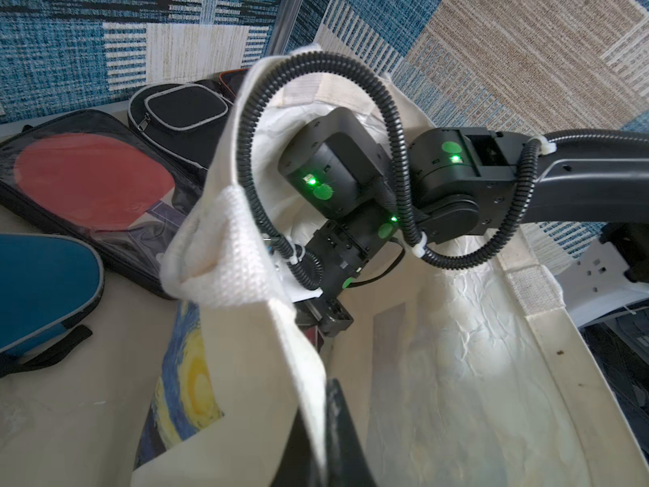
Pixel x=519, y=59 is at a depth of 49.8 cm.
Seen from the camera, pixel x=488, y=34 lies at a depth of 50.1 cm.
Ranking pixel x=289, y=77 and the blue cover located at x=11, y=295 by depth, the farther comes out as the blue cover located at x=11, y=295.
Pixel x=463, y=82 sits 55.6 cm from the camera.
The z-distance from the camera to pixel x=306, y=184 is 18.2 cm.
